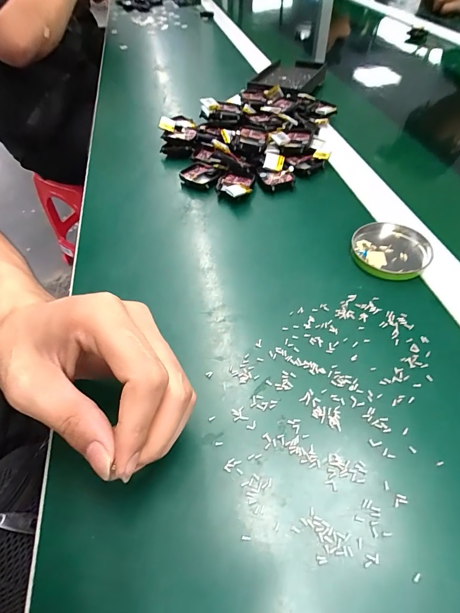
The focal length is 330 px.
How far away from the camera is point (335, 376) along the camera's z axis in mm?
225

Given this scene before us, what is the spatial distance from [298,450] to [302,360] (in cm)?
6.1

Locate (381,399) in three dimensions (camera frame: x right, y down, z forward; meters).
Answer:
(0.098, 0.060, 0.214)

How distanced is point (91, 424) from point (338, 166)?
394 millimetres

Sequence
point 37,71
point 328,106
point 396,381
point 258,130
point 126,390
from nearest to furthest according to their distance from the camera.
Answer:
point 126,390 < point 396,381 < point 258,130 < point 328,106 < point 37,71

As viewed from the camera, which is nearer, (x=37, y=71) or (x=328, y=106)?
(x=328, y=106)

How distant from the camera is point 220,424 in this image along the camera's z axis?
21.1cm

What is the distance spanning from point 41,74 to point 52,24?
0.674ft

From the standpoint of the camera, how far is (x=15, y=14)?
0.598 metres

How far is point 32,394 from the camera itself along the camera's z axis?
0.488 feet

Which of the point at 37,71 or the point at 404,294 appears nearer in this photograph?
the point at 404,294

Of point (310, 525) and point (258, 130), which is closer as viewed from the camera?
point (310, 525)

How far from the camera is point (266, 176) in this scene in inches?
14.81

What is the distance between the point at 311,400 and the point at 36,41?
82.4cm

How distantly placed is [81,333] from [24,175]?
141.4 centimetres

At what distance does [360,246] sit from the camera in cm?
30.5

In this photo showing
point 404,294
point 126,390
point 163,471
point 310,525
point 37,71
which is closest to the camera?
point 126,390

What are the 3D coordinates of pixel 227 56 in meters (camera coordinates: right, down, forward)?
(-0.006, -0.583, 0.773)

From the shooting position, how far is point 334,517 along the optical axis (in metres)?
0.175

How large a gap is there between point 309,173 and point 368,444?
292 mm

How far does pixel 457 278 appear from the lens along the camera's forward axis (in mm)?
279

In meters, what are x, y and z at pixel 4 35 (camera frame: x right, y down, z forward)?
(-0.417, -0.500, 0.610)

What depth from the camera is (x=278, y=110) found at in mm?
423
